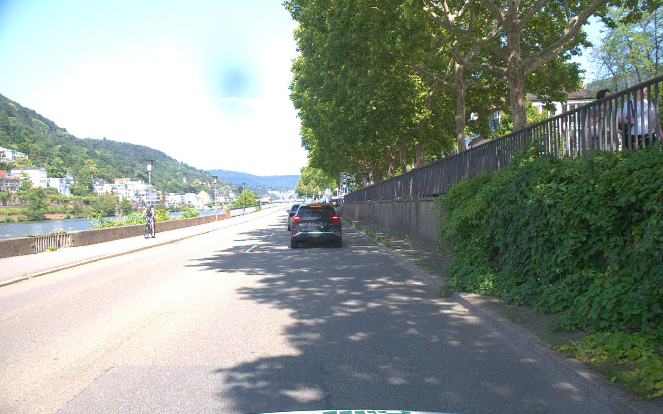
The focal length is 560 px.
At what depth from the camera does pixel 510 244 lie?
9.06 m

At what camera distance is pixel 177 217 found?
42.9 meters

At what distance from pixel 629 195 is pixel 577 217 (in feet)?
4.09

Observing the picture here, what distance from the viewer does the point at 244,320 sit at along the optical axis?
7.46 m

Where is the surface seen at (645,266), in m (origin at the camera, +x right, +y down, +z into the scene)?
(3.06, 0.59, 5.53)

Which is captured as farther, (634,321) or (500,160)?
(500,160)

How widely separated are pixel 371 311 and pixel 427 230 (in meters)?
9.67

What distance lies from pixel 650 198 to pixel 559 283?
2.29 metres

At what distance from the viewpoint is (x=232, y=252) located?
1835 cm

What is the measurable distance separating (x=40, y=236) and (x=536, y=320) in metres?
18.9

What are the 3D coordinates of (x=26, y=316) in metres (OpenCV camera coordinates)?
(-4.58, 1.60, 8.24)

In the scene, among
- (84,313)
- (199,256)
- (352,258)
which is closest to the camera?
(84,313)

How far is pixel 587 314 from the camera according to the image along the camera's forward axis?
5898 millimetres

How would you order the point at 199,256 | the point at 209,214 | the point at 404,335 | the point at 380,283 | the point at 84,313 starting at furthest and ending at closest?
the point at 209,214 → the point at 199,256 → the point at 380,283 → the point at 84,313 → the point at 404,335

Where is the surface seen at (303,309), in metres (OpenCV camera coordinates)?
(-0.50, 1.50, 8.22)

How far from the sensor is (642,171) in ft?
17.1

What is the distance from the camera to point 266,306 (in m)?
8.41

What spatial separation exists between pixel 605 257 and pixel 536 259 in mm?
1201

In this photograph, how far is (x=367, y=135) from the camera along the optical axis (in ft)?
111

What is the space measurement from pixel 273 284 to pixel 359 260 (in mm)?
4434

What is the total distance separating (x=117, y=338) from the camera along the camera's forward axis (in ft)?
21.7

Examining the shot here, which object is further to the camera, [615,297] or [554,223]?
[554,223]

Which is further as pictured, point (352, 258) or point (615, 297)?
point (352, 258)
